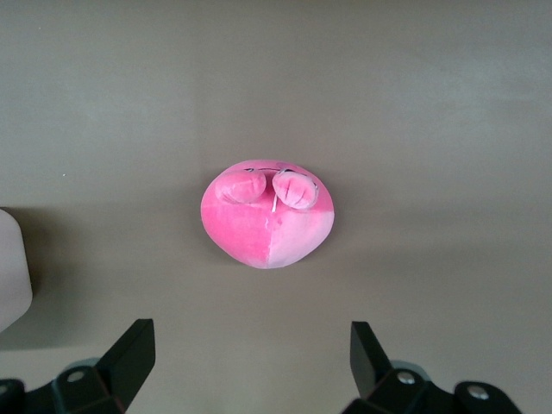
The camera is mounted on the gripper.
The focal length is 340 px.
Input: Depth of the surface at (x=143, y=301) from the viewer in millimetres? A rough figure will do. Don't use digits.
Output: five hundred eighty-one millimetres
Input: Depth estimate for the surface at (x=444, y=207), please. (in millimetres) A rough figure will do. Don't use digits.
Output: five hundred fifty-one millimetres
Input: Distance from camera to the surface at (x=250, y=216): does it exceed 200 millimetres?
Output: yep
Input: how far is the surface at (x=444, y=207) from the surface at (x=63, y=255) in real life
(in millimetres) A rough figure will do. Don't use digits.
Output: six hundred forty-eight millimetres
Input: What distance separates the surface at (x=63, y=255) from the camera in millimetres? A rough figure will do. Don't use digits.
Output: five hundred sixty-five millimetres
